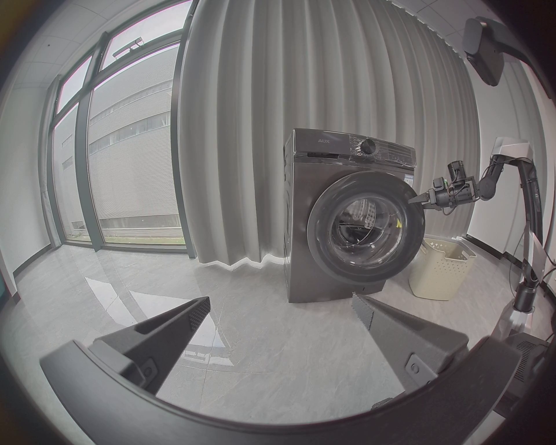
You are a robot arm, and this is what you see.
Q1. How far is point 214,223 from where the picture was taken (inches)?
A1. ~39.5 in

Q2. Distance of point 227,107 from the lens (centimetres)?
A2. ~74.8 cm

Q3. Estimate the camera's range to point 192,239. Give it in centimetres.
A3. ~107.4 cm

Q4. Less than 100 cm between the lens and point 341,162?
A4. yes

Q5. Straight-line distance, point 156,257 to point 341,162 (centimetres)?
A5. ~159.4 cm

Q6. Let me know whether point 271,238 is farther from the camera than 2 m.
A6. no

